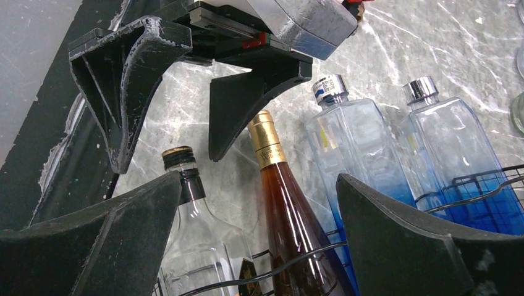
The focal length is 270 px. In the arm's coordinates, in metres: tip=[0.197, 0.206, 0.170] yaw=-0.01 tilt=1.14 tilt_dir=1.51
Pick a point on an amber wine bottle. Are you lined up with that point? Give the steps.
Amber wine bottle: at (315, 277)
Spot straight below the gripper: (247, 200)
Gap right in the picture ≈ 0.058 m
Gap up in the picture ≈ -0.070 m
Picture right, in the arm's axes = (cos(yaw), sin(yaw)) = (cos(-0.01), sin(-0.01)) = (1.000, -0.010)
Picture up, in the arm's axes = (-sin(yaw), cos(yaw)) = (0.010, 1.000)
Move = gap right · picture right + gap up · picture up = 0.058 · (1.000, -0.010) + (-0.070) · (0.010, 1.000) = (0.057, -0.071) m
Goal = tip + move = (0.197, 0.206) + (0.057, -0.071) = (0.254, 0.135) m
Distance to move = √(0.057² + (-0.071)²) = 0.091 m
Lined up (within 0.02 m)? 0.091 ≥ 0.02, so no
